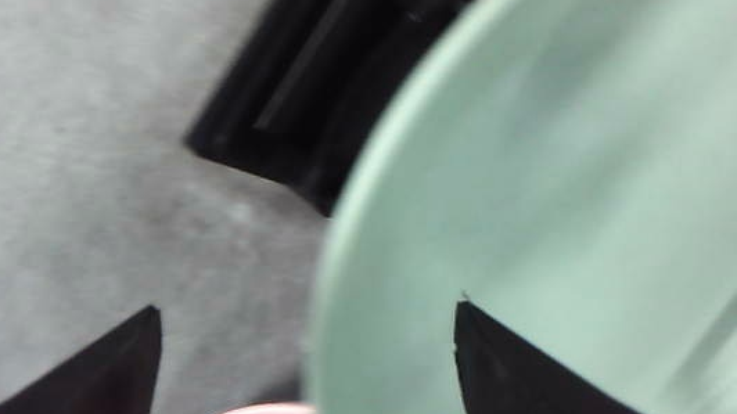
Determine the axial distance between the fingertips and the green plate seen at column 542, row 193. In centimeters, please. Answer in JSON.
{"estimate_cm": 4.3}
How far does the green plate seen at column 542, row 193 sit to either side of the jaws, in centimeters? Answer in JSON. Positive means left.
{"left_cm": -6.0}
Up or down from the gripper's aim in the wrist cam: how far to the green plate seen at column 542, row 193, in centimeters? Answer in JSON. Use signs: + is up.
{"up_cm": 1.0}
